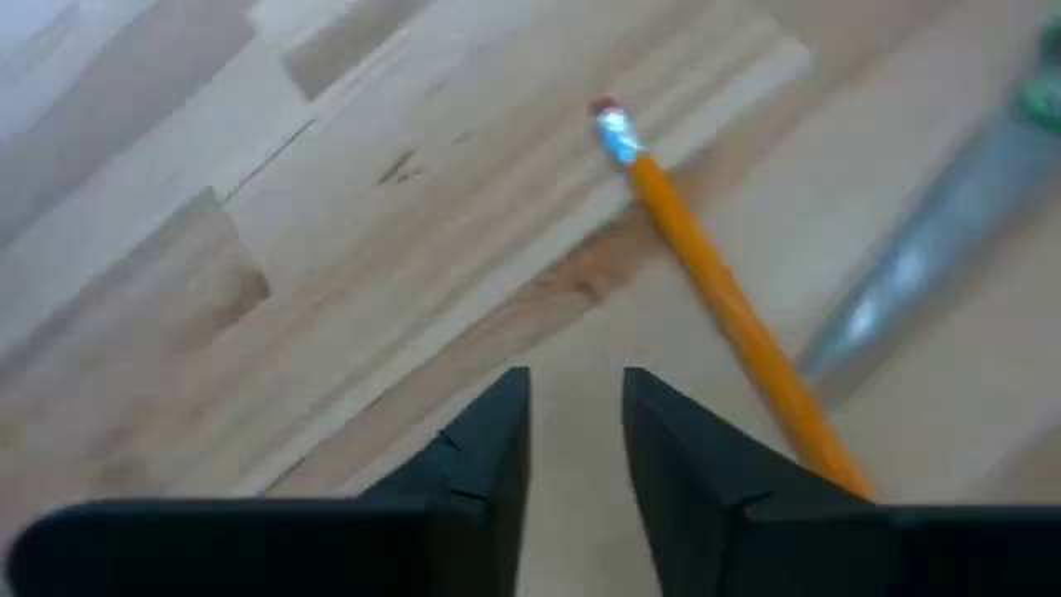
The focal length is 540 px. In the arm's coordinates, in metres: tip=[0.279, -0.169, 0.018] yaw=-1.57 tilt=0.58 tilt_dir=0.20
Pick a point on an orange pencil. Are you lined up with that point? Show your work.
Orange pencil: at (771, 372)
Going straight down, the gripper lands at: (587, 400)
Gap right in the image ≈ 0.041 m
Gap up in the image ≈ 0.005 m
Image right, in the arm's axes = (cos(yaw), sin(yaw)) = (cos(-1.57), sin(-1.57)) = (0.001, -1.000)
Image up, in the arm's axes = (-sin(yaw), cos(yaw)) = (1.000, 0.001)
Move = gap right × image right + gap up × image up = 0.041 × (0.001, -1.000) + 0.005 × (1.000, 0.001) = (0.005, -0.041) m
New position = tip + move = (0.279, -0.169) + (0.005, -0.041) = (0.284, -0.210) m
Length of the move = √(0.005² + (-0.041)²) = 0.041 m
Lined up (within 0.02 m)? 0.041 ≥ 0.02, so no
